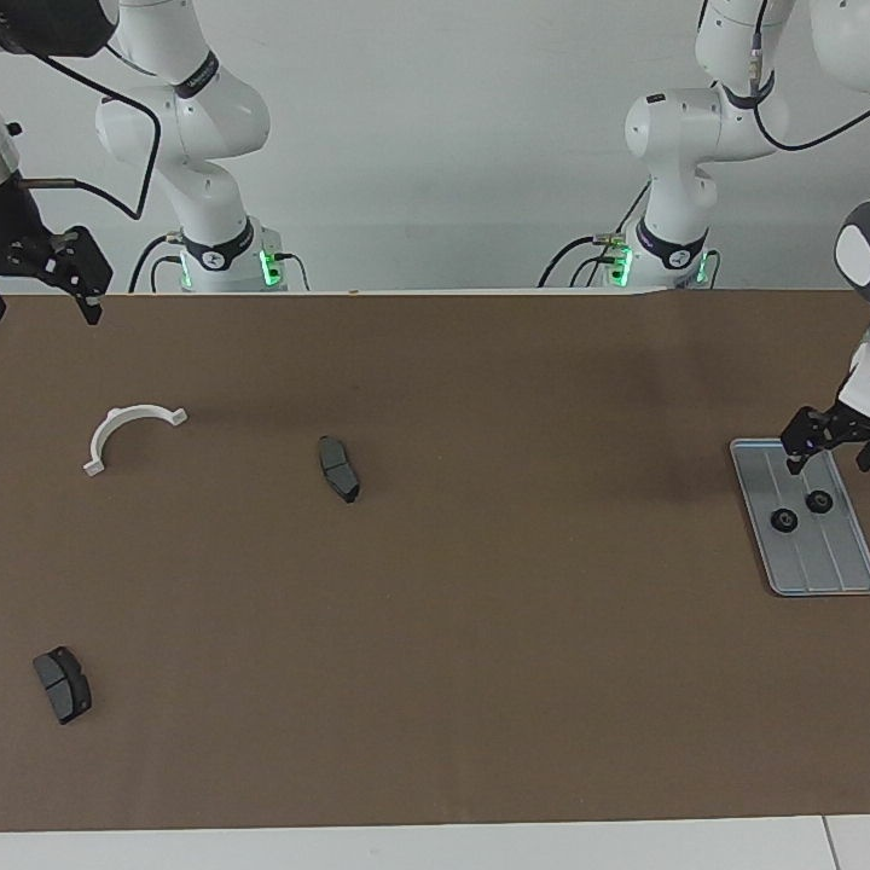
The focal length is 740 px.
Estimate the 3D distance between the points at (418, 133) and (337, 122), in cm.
18.3
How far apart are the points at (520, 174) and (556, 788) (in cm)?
142.5
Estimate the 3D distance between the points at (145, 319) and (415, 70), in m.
0.809
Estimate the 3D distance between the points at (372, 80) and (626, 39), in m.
0.539
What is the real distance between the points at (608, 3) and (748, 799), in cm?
143.0
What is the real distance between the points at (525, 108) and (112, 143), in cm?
92.0
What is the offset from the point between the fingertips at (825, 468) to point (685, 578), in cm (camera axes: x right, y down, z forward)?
-15.7, 14.3, 4.5
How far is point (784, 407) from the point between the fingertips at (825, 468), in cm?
22.7
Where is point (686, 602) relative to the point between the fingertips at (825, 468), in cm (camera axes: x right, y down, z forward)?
-16.2, 17.0, 2.6
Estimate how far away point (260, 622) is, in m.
0.906
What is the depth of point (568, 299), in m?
1.251
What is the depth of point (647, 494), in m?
1.025
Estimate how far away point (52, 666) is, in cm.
86.5
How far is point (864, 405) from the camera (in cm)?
72.5
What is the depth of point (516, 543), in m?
0.977
